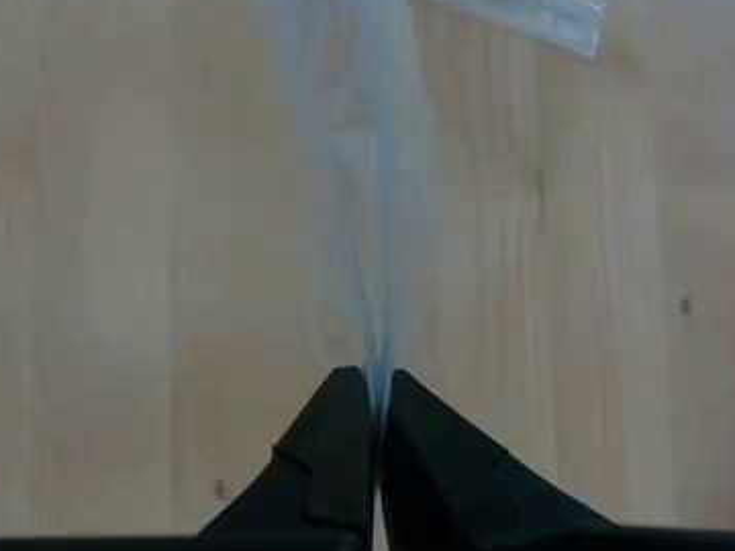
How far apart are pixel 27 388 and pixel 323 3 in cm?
16.3

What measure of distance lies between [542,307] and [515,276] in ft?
0.047

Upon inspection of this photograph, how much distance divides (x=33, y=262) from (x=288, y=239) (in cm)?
8.3

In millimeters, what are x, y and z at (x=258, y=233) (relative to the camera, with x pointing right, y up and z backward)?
(-37, 14, -220)

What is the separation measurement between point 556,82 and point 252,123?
0.111 metres

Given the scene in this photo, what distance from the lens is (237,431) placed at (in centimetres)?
21.3

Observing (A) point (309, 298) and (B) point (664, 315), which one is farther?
(B) point (664, 315)

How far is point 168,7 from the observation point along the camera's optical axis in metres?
0.220

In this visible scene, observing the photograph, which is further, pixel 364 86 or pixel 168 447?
pixel 364 86

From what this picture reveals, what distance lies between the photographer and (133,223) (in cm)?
21.2

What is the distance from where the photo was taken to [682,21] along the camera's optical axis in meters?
0.260

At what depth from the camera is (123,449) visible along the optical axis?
20.5cm

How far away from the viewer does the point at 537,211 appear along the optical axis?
0.242 m

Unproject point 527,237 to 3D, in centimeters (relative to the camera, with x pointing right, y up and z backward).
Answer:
(5.5, 1.3, -24.0)

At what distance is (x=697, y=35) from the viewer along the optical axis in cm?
26.1

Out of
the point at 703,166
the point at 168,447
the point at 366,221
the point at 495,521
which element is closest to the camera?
the point at 495,521

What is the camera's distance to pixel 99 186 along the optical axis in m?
0.210

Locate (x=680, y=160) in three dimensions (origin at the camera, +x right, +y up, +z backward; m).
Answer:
(0.114, 0.042, -0.255)

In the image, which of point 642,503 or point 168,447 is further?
point 642,503

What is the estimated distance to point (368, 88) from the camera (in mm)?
233

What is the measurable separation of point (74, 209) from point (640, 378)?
0.203 metres

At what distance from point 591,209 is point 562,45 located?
60 mm

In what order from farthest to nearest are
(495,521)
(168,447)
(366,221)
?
(366,221) > (168,447) > (495,521)
